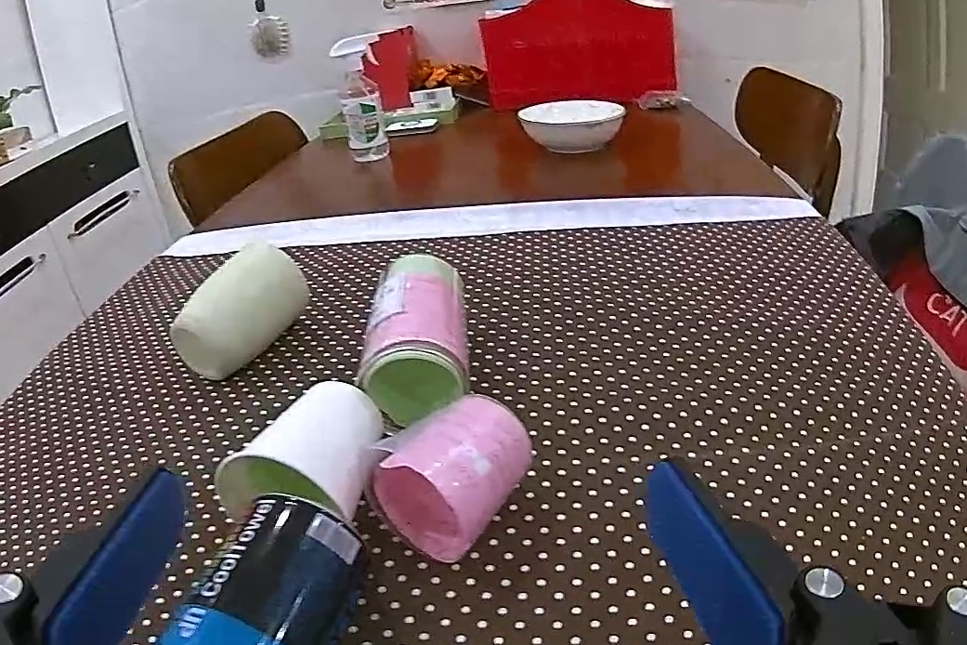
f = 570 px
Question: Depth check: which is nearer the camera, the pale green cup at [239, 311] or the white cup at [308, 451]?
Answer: the white cup

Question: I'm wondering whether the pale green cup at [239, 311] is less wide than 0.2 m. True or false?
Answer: true

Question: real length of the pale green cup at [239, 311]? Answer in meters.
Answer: 0.122 m

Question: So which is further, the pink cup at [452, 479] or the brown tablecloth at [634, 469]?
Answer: the brown tablecloth

